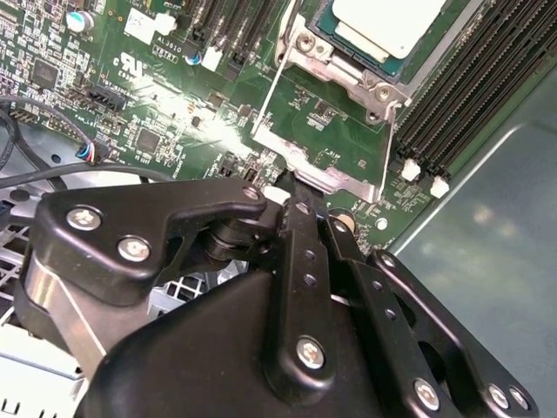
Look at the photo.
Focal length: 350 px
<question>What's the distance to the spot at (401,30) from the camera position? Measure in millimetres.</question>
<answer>156 millimetres</answer>
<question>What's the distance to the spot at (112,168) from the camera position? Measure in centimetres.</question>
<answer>19.1 centimetres</answer>
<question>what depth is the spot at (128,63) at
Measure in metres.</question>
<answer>0.172 metres</answer>
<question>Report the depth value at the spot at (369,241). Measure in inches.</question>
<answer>8.9 inches</answer>
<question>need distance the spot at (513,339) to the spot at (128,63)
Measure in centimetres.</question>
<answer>30.6 centimetres</answer>
